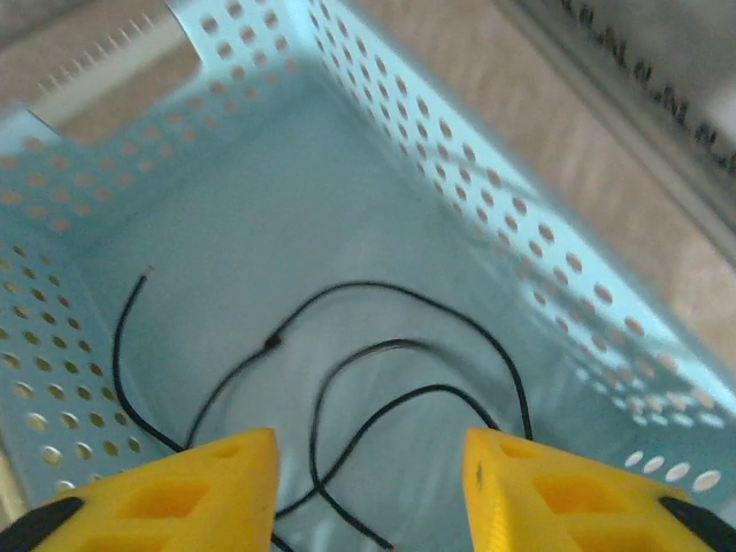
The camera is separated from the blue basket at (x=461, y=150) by 186 mm.
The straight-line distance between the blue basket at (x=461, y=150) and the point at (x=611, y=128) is 139 mm.
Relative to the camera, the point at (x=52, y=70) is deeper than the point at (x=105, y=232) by 55 mm.
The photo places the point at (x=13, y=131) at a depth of 205 mm.
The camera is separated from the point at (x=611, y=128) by 267 mm.
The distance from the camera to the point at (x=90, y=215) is 261 mm.
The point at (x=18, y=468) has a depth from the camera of 154 mm.
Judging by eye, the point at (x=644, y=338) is 154 mm from the camera.
